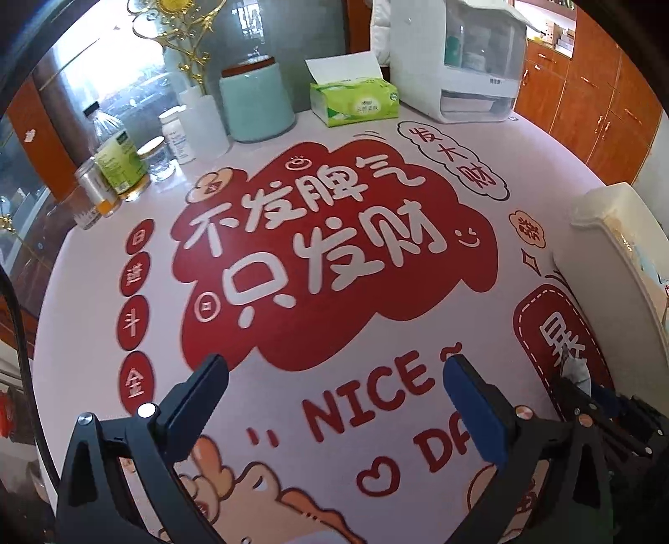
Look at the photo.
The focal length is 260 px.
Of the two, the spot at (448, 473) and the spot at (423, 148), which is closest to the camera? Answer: spot at (448, 473)
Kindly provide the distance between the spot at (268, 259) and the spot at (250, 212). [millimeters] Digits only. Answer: 73
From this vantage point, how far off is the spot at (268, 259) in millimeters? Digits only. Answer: 228
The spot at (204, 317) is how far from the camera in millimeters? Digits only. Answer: 202
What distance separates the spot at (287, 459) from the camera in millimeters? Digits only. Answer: 141
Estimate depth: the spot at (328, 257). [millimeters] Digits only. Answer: 223
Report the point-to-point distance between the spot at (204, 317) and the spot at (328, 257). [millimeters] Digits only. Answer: 121
